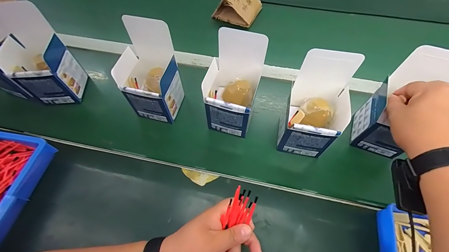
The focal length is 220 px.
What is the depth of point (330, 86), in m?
0.341
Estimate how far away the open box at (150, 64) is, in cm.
41.6
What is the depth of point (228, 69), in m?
0.345
